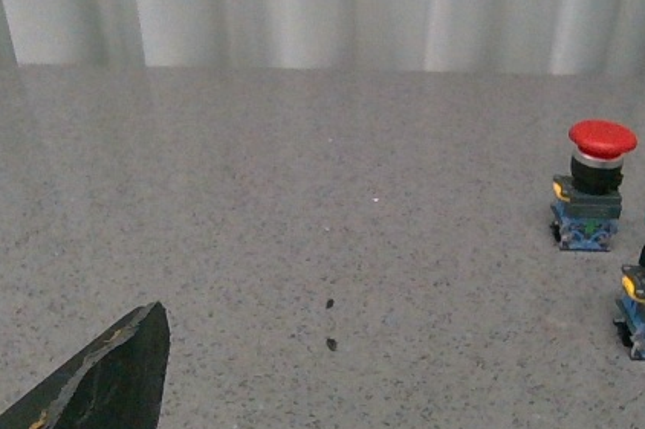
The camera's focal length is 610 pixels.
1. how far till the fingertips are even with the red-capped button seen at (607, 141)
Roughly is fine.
9 inches
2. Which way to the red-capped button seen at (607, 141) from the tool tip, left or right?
right
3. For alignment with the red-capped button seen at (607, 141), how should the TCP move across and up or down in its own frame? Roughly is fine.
5 inches to the right and 3 inches down
